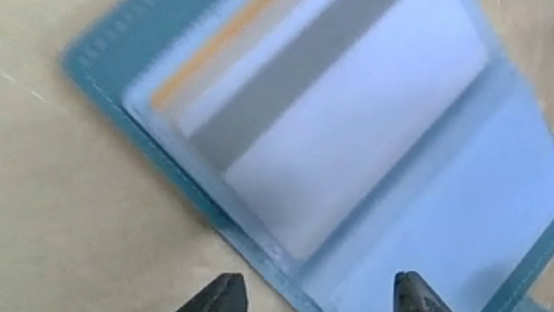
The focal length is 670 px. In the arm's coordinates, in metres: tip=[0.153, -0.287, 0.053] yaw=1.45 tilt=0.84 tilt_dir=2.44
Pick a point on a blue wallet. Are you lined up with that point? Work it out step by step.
Blue wallet: at (309, 72)
Where the gripper would land if lowered straight down: (256, 252)
Offset right in the image ~ 0.014 m
Offset up in the image ~ 0.047 m
Image right, in the arm's axes = (cos(yaw), sin(yaw)) = (cos(1.45), sin(1.45)) = (0.121, 0.993)
Image up, in the arm's axes = (-sin(yaw), cos(yaw)) = (-0.993, 0.121)
Move = offset right * image right + offset up * image up = 0.014 * (0.121, 0.993) + 0.047 * (-0.993, 0.121) = (-0.045, 0.020) m
Goal = tip + move = (0.153, -0.287) + (-0.045, 0.020) = (0.108, -0.267) m
Length of the move = sqrt((-0.045)**2 + 0.020**2) = 0.049 m
Lined up (within 0.02 m)? 0.049 >= 0.02, so no
